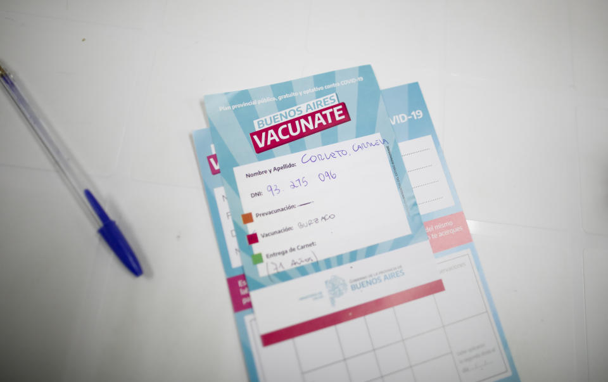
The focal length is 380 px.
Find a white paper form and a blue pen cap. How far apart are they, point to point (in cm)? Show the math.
White paper form: at (319, 203), depth ~ 22.3 cm
Blue pen cap: at (114, 237), depth ~ 21.3 cm
Difference across the image ~ 11.8 cm
Depth difference = 22.3 - 21.3 = 1.0 cm
Total distance = sqrt(difference across the image**2 + depth difference**2) = sqrt(11.8**2 + 1.0**2) = 11.8 cm
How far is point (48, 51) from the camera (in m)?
0.232
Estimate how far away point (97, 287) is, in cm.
21.2
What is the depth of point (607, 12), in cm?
26.7
